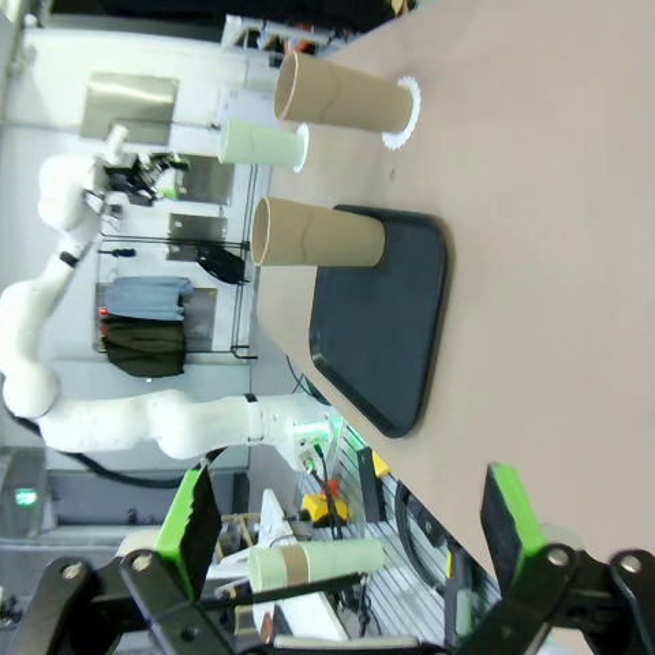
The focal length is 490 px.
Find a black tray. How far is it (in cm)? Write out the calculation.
Position in the image: (374, 321)
Opposite edges: (361, 410), (391, 211)
Size in pixels = √((391 - 361)² + (410 - 211)²) = 201 px
Real size ≈ 26.2 cm
Depth = focal length · real size / size in pixels = 490 · 26.2 / 201 = 63.9 cm
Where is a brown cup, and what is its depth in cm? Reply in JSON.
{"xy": [292, 232], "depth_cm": 55.9}
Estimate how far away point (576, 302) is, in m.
0.35
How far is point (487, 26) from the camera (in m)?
0.42
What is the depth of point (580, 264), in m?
0.35
